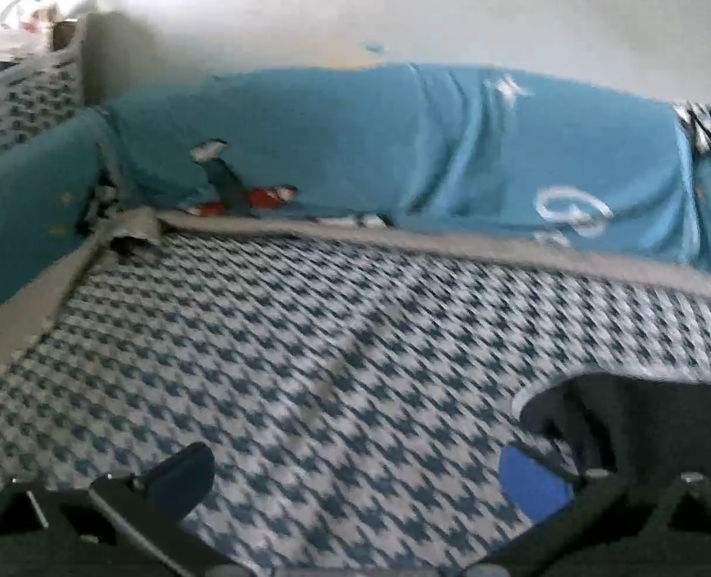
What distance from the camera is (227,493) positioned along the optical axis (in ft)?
0.765

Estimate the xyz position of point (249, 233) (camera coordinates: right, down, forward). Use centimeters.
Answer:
(-11.3, -6.1, 46.0)

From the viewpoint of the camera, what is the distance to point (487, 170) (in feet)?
1.336

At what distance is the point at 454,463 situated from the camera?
0.792 ft

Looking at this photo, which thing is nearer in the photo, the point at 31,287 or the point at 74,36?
the point at 31,287

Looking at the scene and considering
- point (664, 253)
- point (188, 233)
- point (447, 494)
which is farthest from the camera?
point (188, 233)

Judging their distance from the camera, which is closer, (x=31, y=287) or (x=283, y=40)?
(x=31, y=287)

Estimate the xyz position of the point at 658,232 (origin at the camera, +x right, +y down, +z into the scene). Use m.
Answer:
(0.303, -0.066, 0.363)

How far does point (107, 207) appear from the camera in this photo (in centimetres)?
51.1

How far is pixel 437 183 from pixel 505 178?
6.9cm

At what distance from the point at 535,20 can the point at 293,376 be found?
0.451 m

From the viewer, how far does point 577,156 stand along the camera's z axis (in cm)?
37.6

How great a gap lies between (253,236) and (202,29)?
12.64 inches

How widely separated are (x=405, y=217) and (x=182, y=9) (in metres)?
0.437

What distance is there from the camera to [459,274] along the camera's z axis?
0.388 metres

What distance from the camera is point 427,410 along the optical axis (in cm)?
27.4

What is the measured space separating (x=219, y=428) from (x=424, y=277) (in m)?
0.212

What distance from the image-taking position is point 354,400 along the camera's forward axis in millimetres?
284

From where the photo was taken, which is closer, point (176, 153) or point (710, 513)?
point (710, 513)

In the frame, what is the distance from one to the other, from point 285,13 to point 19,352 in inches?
19.04

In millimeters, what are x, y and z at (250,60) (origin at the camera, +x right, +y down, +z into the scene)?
(-135, -303, 511)

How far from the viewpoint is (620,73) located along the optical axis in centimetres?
39.2

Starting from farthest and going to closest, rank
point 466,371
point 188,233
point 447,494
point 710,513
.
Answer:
point 188,233
point 466,371
point 447,494
point 710,513
